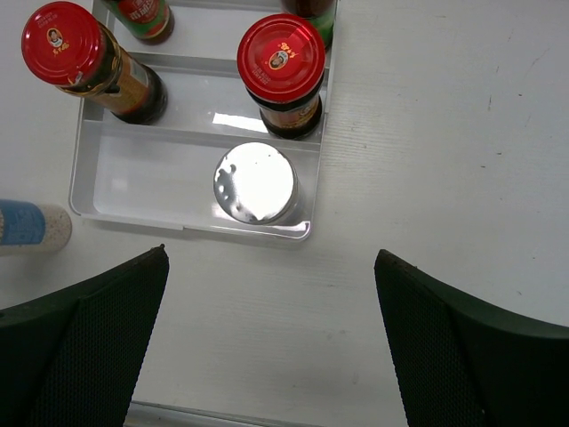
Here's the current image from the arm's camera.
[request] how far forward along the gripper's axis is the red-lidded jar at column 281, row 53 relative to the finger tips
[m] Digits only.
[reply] 0.176
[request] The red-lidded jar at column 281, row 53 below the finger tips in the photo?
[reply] no
